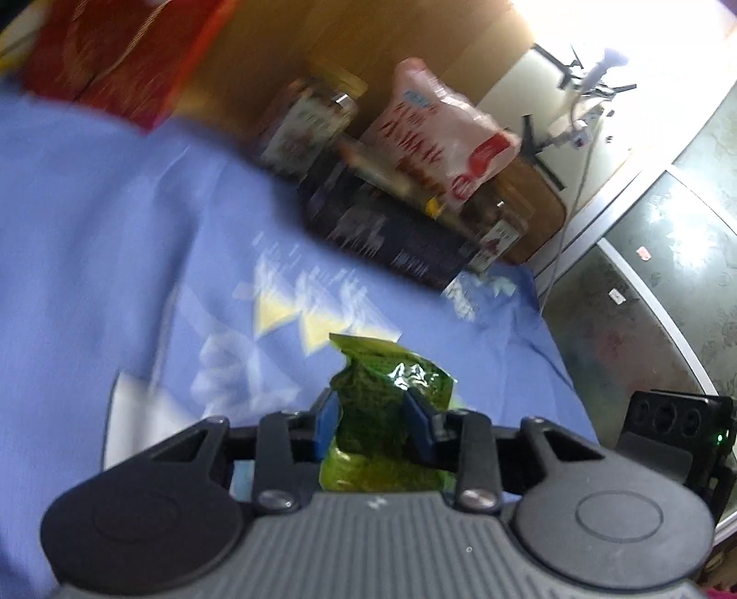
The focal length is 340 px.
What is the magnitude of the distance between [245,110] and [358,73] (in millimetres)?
162

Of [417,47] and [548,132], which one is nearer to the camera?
[417,47]

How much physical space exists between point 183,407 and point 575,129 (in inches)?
25.23

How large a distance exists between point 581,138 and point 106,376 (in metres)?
0.68

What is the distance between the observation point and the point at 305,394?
194 millimetres

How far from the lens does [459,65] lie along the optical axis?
0.40 metres

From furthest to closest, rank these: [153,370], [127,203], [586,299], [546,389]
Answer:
[586,299] → [546,389] → [127,203] → [153,370]

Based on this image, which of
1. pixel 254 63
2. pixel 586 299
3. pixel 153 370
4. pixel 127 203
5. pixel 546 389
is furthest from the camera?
pixel 586 299

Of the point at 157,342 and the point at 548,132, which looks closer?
the point at 157,342

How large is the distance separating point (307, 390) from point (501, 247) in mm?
475

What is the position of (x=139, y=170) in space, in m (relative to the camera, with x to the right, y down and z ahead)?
(-0.196, -0.122, 0.216)

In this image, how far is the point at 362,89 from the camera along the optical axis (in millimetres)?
352

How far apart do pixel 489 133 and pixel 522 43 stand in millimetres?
182

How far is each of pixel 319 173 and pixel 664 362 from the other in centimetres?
69.0

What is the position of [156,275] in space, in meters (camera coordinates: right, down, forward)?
(-0.130, -0.025, 0.172)

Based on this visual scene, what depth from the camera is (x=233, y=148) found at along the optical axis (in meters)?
0.36

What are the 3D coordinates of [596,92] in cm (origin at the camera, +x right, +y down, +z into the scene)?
(38.8, -39.6, 41.7)

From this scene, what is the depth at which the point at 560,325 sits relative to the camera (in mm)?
707

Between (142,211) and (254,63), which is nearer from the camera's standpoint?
(142,211)

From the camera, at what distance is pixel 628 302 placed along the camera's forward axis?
1.917 feet

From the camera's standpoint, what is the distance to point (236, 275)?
0.22m

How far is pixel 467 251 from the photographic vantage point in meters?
0.40

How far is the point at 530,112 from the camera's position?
1.591ft
